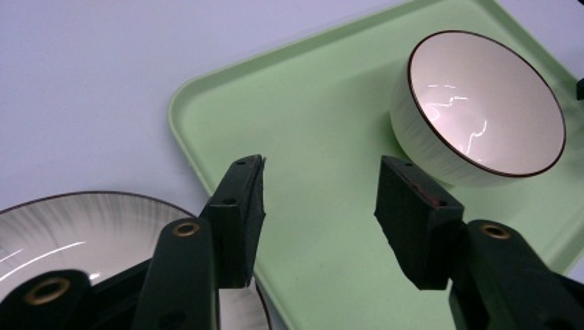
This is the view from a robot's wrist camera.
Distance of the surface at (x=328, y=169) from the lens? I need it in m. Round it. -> 0.27 metres.
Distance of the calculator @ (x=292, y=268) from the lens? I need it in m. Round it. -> I can't see the calculator here.
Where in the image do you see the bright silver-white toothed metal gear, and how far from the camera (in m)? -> No bright silver-white toothed metal gear in view, so I can't say.
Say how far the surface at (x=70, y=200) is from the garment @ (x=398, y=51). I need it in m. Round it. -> The camera can't see the garment from here.
